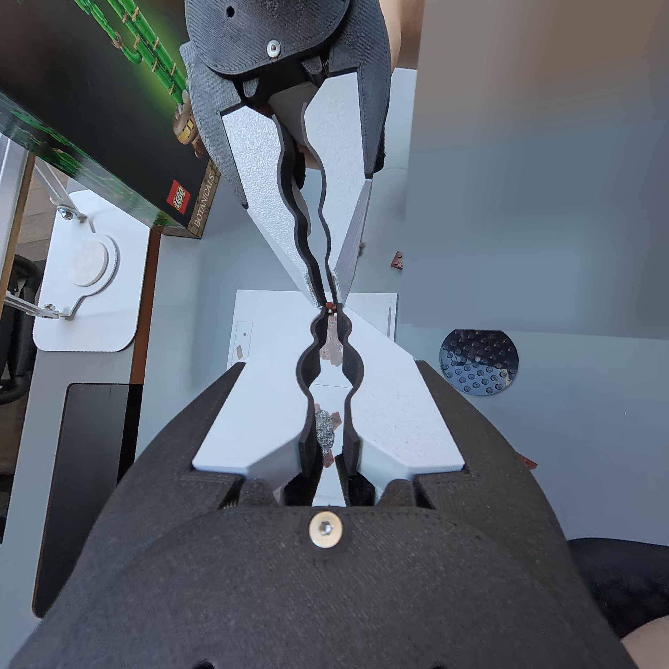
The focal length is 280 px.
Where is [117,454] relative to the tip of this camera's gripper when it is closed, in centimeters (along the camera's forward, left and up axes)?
(16.7, 24.6, -15.1)

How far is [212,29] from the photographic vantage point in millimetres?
119

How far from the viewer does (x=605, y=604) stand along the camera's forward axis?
0.628 feet

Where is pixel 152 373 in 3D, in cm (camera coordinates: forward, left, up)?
(32.7, 21.2, -4.5)

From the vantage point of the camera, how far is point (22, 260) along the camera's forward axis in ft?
2.978

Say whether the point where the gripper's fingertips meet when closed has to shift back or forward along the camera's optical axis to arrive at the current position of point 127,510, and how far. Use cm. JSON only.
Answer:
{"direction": "back", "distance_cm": 9.6}

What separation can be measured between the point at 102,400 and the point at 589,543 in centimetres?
49.1

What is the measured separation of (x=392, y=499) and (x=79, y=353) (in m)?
0.449

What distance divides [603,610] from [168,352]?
433mm

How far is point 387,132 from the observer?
12.13 inches

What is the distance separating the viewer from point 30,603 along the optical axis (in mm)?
315

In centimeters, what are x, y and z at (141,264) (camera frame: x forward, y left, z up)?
(35.1, 24.2, 8.7)

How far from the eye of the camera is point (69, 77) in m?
0.191

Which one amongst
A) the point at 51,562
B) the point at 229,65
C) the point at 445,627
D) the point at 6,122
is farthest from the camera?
the point at 51,562

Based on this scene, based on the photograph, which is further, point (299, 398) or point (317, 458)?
point (317, 458)

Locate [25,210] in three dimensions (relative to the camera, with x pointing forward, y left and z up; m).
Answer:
(1.572, 1.730, 0.696)

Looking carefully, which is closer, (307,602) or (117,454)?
(307,602)

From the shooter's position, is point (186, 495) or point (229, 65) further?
point (229, 65)

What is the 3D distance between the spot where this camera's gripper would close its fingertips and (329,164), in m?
0.068

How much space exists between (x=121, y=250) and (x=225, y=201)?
0.153 meters

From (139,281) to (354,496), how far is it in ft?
1.141

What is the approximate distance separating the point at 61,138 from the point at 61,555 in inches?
16.51

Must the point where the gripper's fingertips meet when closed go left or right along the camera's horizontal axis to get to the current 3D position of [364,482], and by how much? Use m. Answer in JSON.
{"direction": "right", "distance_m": 0.028}

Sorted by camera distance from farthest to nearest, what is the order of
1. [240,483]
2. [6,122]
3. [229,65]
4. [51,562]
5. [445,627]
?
[51,562] → [6,122] → [229,65] → [240,483] → [445,627]

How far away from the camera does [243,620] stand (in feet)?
0.133

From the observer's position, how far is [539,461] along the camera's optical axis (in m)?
0.229

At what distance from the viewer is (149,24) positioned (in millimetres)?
233
